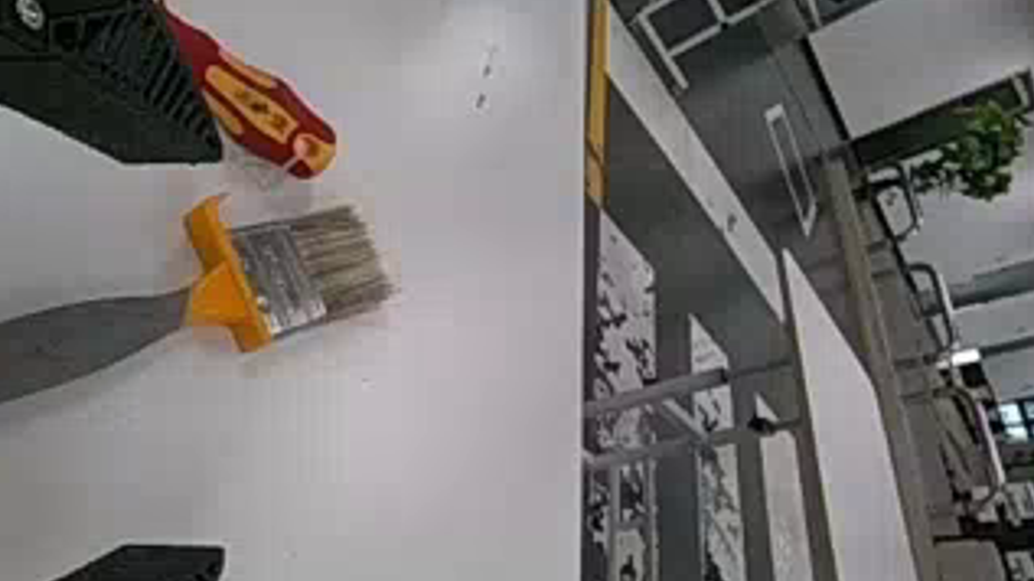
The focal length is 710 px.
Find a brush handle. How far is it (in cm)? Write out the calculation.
Location: (40, 350)
Opposite edges: (27, 318), (47, 387)
Size in the image = sqrt((47 - 27)^2 + (387 - 318)^2) = 72 px
Physical size ≈ 2.3 cm
Depth = focal length * physical size / size in the image = 710 * 2.3 / 72 = 22.7 cm
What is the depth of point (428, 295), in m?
0.406
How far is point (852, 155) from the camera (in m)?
9.042
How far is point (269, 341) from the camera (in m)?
0.289
